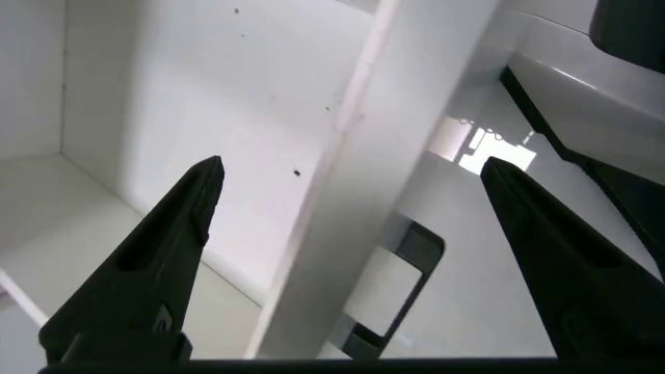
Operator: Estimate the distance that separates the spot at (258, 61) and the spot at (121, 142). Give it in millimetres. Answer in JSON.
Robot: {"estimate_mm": 221}
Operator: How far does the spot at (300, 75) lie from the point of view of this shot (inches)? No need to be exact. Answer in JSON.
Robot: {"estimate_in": 11}
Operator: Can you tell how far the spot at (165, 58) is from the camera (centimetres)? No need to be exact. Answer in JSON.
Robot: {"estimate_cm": 35}
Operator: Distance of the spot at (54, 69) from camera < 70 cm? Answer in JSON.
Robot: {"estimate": true}
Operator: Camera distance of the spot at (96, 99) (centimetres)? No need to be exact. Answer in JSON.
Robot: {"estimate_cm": 40}
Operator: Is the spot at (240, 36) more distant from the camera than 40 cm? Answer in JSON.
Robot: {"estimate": false}
